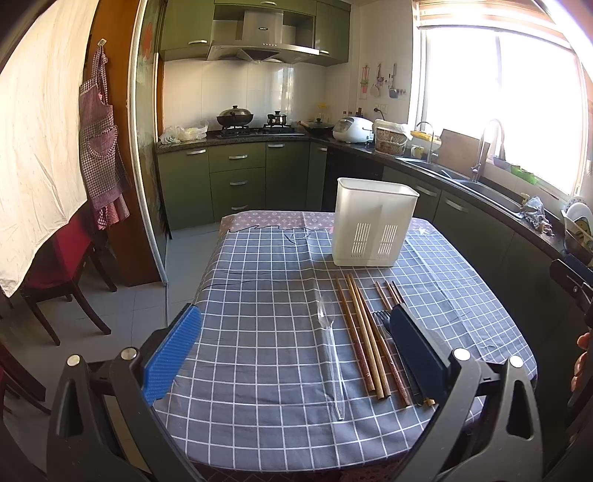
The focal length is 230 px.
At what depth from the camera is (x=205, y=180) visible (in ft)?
5.492

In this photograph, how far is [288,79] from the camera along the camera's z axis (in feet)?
6.406

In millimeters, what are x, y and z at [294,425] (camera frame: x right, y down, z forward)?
(0, 196, 187)

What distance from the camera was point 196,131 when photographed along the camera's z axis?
163.2 centimetres

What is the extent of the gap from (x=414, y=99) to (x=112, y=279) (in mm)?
2722

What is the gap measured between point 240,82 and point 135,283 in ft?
6.549

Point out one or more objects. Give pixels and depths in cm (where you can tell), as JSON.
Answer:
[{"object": "clear plastic spoon", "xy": [329, 345]}, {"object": "white utensil holder", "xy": [374, 222], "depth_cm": 38.0}, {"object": "table", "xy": [259, 333], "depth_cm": 29.7}]

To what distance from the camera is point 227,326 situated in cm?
30.2

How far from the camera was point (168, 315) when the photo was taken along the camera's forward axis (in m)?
1.120

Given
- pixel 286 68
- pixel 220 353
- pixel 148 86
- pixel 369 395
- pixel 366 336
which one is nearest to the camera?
pixel 369 395

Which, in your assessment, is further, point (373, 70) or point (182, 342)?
point (373, 70)

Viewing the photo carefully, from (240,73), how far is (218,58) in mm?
289

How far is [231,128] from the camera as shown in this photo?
1.807 m

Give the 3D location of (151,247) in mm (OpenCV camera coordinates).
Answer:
(-846, 29, 1159)

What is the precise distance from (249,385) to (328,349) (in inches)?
4.45

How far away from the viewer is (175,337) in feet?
0.263

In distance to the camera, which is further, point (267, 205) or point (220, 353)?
point (267, 205)

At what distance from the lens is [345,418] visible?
0.194 meters
